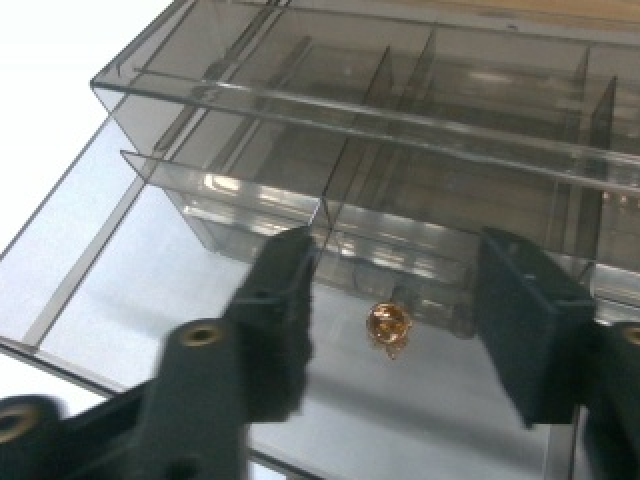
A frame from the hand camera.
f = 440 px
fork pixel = Not in the image.
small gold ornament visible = Yes.
